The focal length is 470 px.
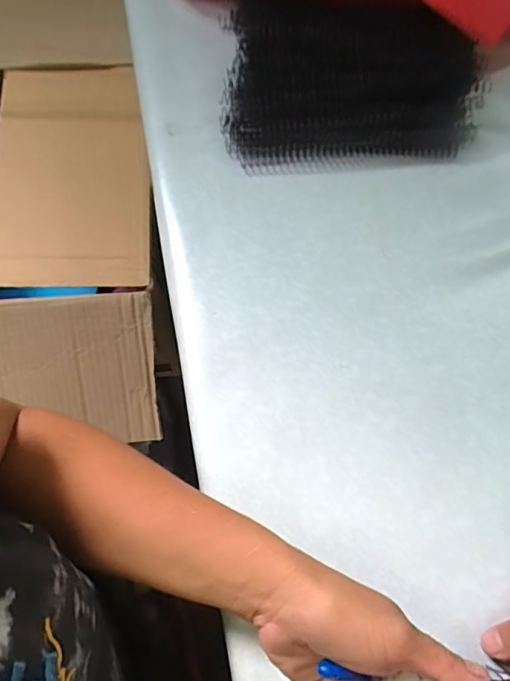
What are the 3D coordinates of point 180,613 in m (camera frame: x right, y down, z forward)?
(-0.062, 0.228, 0.385)

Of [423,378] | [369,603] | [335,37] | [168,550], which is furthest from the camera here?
[335,37]

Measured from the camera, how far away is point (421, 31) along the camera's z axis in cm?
43.7

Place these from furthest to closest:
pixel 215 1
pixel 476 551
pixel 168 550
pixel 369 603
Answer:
pixel 215 1, pixel 476 551, pixel 168 550, pixel 369 603

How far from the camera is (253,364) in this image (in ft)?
1.19

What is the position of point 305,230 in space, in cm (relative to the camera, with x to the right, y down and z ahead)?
(4.4, -9.4, 41.3)

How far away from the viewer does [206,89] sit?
46.2 cm

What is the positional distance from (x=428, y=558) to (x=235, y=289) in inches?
9.57

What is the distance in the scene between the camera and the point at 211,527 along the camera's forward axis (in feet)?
0.88

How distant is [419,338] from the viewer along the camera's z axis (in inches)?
14.60

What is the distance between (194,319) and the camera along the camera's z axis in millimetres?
377

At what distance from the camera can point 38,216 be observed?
60.2cm

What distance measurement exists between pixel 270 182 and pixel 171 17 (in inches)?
9.27

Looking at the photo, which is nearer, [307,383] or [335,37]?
[307,383]

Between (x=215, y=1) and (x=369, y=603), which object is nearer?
(x=369, y=603)

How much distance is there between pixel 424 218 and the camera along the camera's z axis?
0.41 metres

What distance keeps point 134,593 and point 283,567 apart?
19.6 centimetres

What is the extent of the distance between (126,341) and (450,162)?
1.231 ft

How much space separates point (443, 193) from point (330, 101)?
0.420 feet

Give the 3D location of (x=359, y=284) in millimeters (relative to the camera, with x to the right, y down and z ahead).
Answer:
(87, -45, 391)

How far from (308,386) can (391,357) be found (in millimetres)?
70

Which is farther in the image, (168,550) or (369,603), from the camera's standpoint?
(168,550)

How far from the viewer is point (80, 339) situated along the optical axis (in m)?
0.54
